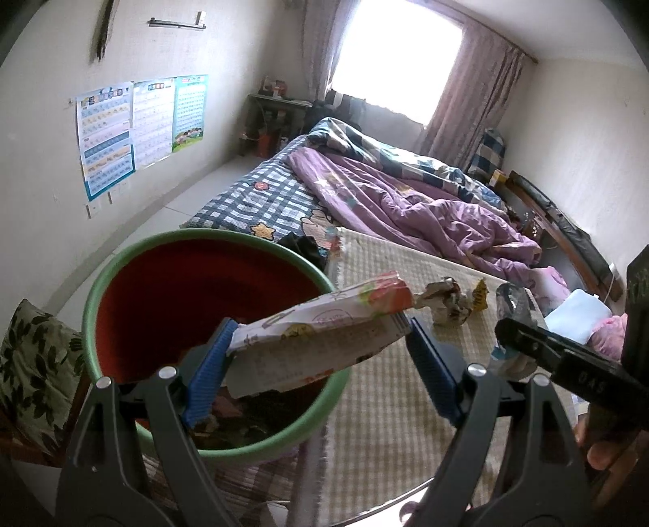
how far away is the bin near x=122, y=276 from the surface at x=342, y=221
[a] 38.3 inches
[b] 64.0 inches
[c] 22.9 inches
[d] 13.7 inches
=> a
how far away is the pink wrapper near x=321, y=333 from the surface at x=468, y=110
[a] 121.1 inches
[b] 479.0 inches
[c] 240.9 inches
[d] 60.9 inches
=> a
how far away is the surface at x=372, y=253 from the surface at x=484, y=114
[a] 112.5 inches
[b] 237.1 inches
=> a
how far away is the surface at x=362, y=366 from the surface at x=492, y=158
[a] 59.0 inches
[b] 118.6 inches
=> b
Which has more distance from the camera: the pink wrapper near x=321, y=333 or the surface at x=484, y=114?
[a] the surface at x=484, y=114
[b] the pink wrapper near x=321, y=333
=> a
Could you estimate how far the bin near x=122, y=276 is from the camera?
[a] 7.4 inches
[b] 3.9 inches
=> a
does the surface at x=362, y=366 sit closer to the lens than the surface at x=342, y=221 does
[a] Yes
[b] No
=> a
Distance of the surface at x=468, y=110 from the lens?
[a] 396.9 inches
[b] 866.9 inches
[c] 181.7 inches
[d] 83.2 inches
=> d
